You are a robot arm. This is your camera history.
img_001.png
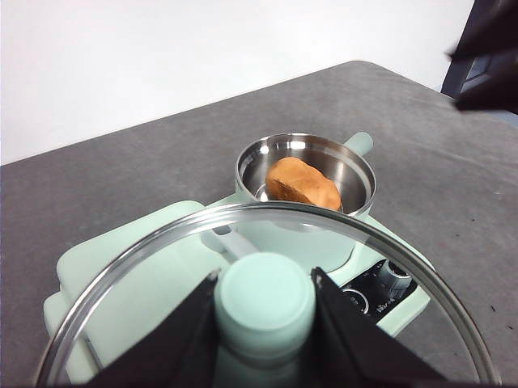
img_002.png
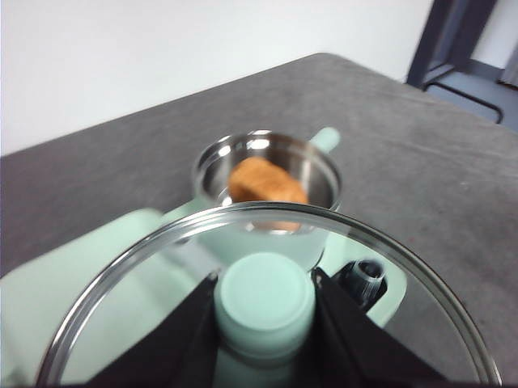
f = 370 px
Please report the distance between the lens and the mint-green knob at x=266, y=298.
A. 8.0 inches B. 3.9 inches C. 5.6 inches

B.

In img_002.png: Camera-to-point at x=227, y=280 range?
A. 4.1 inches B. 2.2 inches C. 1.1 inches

A.

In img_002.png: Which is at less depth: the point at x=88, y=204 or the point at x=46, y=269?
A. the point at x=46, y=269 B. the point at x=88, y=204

A.

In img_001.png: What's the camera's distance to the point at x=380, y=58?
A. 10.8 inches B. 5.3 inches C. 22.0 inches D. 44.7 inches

D.

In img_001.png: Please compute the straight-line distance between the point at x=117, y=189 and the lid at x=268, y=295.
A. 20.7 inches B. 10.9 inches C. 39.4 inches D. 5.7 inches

A.

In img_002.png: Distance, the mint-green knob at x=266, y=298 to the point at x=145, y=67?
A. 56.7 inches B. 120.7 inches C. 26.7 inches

C.

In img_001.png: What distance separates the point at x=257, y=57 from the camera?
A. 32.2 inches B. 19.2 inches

A.

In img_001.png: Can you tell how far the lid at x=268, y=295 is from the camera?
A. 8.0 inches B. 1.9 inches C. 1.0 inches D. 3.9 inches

D.

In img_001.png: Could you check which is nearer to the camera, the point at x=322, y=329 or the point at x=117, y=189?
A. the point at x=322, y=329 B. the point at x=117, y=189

A.

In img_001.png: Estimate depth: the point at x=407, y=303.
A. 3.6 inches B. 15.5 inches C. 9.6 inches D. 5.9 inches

B.

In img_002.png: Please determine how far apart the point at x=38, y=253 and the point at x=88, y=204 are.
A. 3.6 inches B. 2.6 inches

A.

